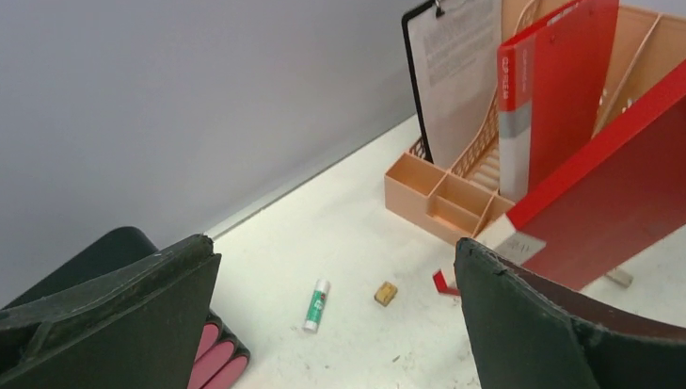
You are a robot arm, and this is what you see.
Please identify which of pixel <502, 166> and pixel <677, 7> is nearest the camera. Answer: pixel <502, 166>
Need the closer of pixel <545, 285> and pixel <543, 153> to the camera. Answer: pixel <545, 285>
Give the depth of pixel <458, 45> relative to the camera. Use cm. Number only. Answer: 66
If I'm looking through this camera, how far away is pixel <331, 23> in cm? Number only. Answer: 65
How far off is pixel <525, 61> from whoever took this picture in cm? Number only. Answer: 49
